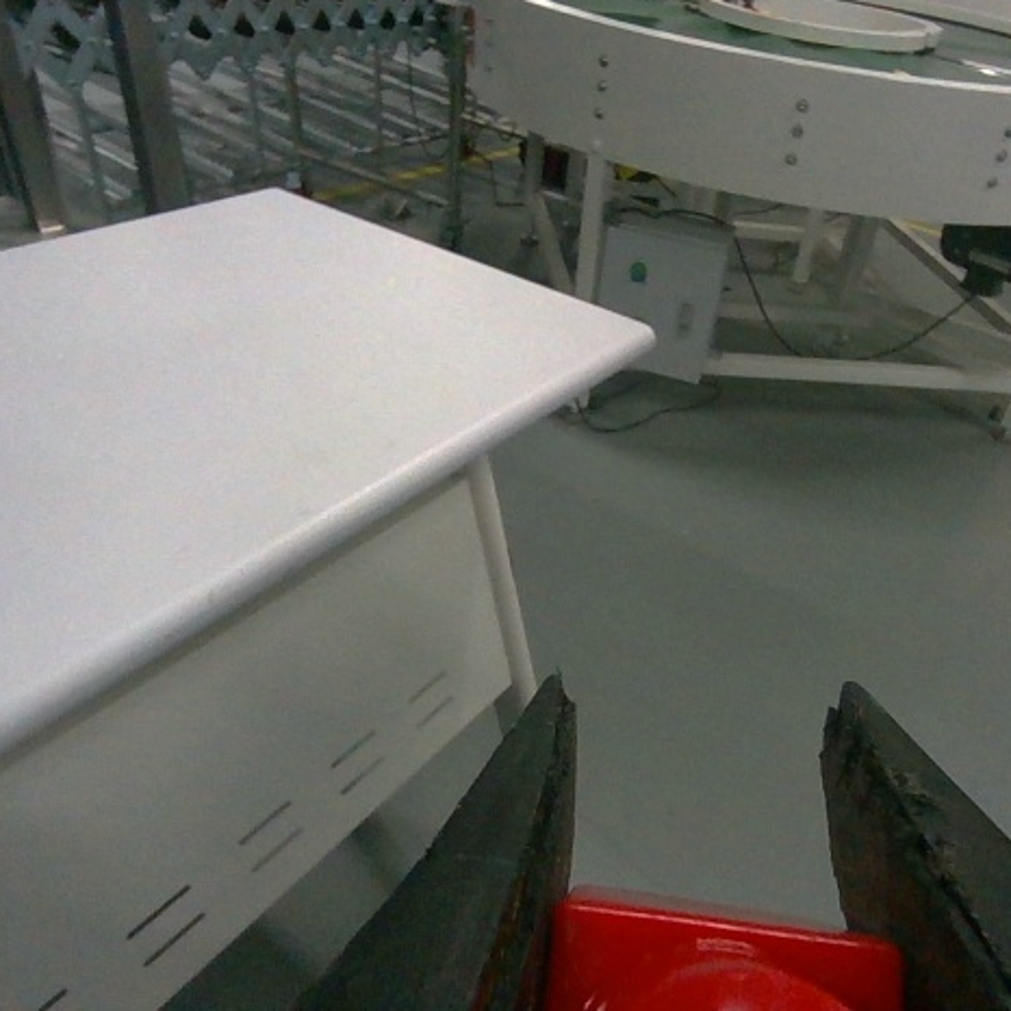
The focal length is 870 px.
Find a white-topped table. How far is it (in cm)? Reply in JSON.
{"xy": [174, 426], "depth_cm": 56.2}
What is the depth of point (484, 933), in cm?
6.4
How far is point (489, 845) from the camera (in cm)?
7.1
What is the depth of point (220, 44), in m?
1.796
